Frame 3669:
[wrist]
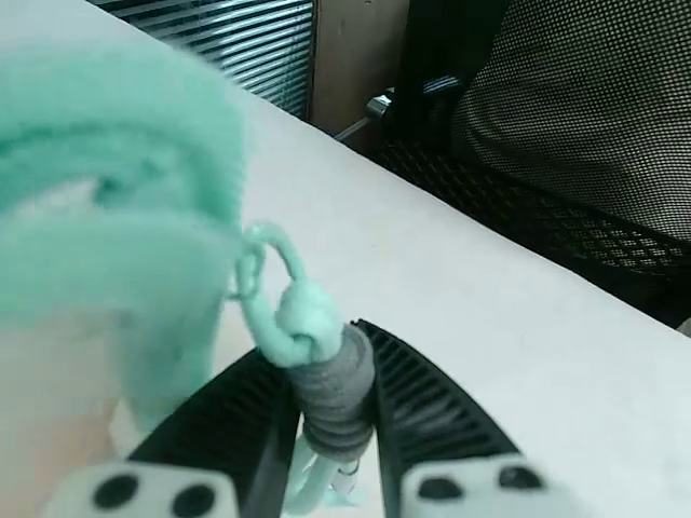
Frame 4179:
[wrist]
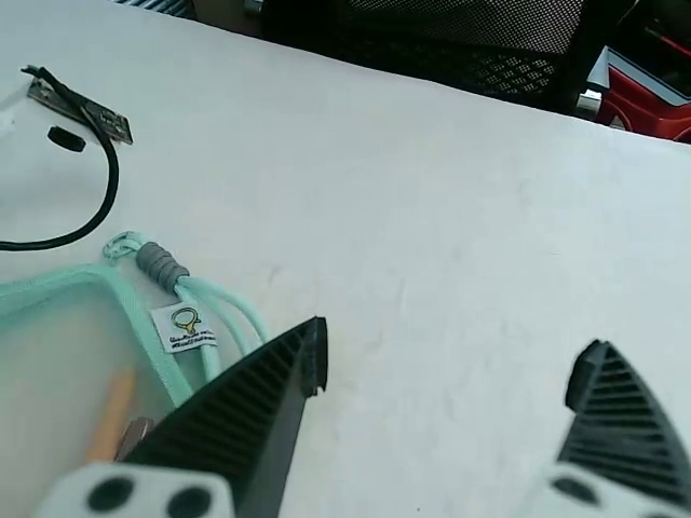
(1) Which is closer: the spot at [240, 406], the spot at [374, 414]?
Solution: the spot at [240, 406]
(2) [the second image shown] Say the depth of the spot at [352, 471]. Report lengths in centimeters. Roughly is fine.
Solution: 23 cm
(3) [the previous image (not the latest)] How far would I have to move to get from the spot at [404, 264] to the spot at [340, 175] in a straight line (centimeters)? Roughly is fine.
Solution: 10 cm
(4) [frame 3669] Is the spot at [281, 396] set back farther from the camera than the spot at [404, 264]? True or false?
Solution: false
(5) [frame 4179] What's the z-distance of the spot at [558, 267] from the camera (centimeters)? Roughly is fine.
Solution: 31 cm
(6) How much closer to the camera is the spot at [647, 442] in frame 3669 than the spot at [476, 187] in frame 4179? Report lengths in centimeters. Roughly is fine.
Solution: 8 cm
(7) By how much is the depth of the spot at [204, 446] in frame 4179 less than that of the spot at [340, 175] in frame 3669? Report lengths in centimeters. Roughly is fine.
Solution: 30 cm
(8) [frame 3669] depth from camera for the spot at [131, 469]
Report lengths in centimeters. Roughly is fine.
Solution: 8 cm
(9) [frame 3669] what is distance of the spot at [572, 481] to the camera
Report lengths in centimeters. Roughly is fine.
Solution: 25 cm
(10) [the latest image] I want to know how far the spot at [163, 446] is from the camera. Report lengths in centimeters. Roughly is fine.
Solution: 8 cm
